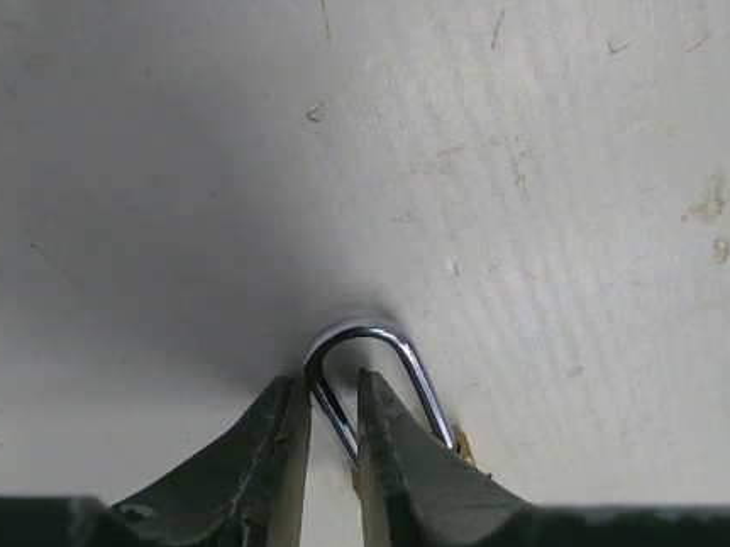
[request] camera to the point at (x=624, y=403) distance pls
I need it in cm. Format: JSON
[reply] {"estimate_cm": 16.8}
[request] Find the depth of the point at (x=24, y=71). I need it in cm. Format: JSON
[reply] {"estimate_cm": 10.2}
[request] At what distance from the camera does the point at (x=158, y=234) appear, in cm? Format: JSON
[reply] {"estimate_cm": 12.2}
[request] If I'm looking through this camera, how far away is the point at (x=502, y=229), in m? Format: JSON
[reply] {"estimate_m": 0.132}
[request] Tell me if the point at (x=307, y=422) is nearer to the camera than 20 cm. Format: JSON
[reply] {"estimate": true}
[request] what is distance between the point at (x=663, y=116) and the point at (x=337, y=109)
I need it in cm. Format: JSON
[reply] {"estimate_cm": 5.9}
